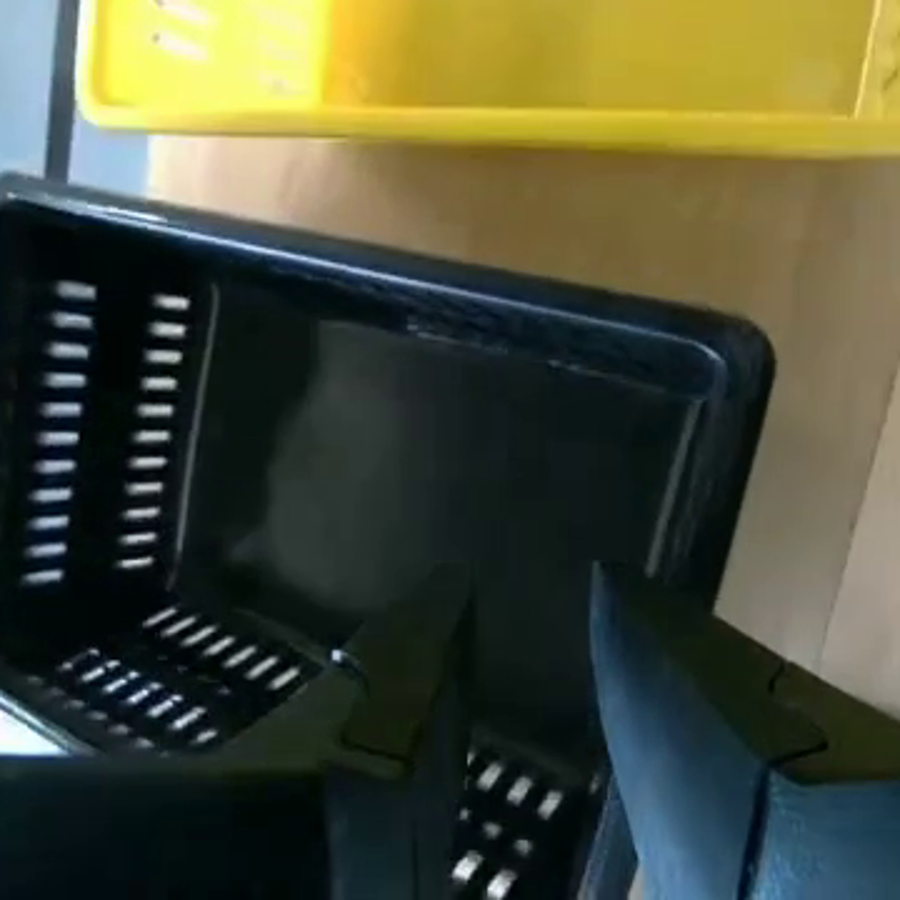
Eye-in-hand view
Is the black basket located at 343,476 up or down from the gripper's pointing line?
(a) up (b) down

b

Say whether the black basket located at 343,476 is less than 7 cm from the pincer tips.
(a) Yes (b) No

b

